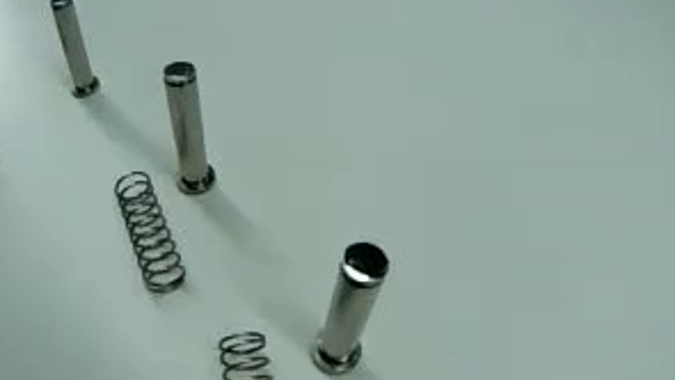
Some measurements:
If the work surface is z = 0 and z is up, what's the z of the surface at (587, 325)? 0.0 inches
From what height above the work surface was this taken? 6.1 inches
